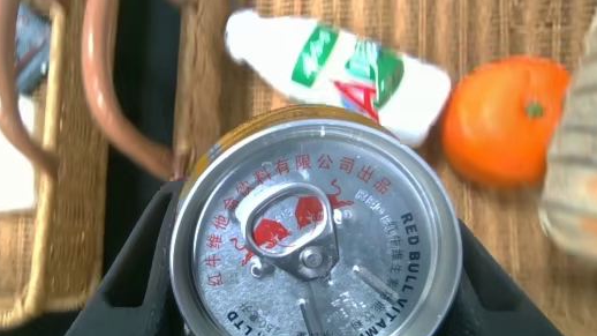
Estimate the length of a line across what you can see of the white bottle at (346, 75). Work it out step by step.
Physical size: about 14.8 cm
Edges: (225, 29), (441, 112)
Size in pixels = sqrt((441 - 225)^2 + (112 - 29)^2) = 231 px
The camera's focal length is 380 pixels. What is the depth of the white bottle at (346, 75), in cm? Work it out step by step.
Distance = focal length * physical size / size in pixels = 380 * 14.8 / 231 = 24.3 cm
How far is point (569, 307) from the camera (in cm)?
24.0
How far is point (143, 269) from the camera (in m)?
0.097
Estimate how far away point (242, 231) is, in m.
0.087
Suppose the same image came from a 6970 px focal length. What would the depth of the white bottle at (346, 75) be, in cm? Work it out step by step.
Distance = focal length * physical size / size in pixels = 6970 * 14.8 / 231 = 446.6 cm
